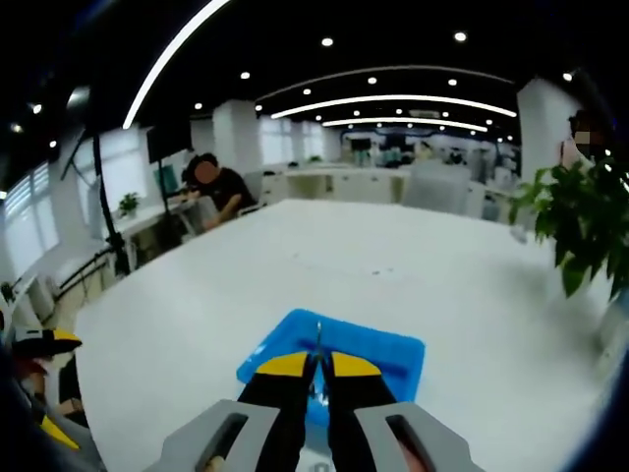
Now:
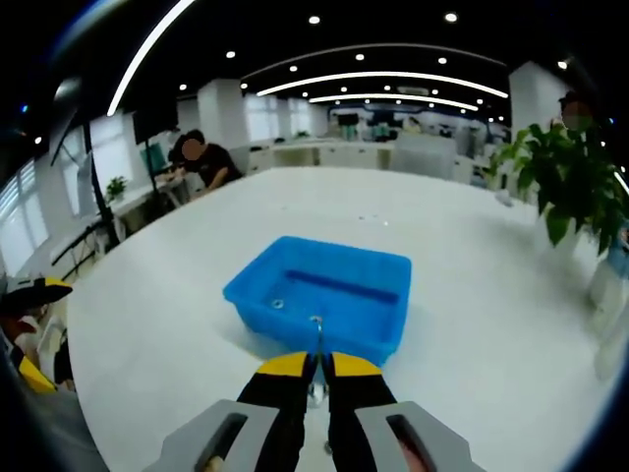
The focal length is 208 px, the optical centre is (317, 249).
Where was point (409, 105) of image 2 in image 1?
[420, 128]
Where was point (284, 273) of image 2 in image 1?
[298, 342]
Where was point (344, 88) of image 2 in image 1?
[357, 112]
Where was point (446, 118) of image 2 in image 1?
[456, 140]
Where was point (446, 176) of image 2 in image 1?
[459, 207]
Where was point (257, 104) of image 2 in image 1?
[271, 127]
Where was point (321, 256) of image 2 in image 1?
[335, 331]
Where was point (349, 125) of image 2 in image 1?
[362, 150]
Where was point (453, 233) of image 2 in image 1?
[468, 287]
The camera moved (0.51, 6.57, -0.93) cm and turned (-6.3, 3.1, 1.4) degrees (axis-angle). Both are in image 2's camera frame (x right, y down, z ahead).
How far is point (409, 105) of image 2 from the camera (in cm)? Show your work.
In image 1: (420, 128)
Lens distortion: too large to triangulate
Depth ≈ 378.3 cm
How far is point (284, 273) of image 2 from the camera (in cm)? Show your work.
In image 1: (298, 342)
Lens distortion: too large to triangulate
Depth ≈ 29.0 cm
